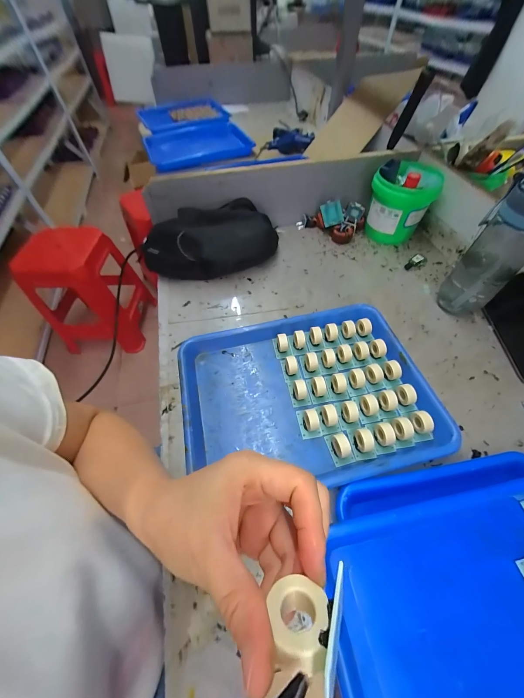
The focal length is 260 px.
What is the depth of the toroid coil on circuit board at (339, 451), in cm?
32.0
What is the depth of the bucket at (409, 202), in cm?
55.2
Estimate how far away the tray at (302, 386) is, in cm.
36.1
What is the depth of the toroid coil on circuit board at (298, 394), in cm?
36.3
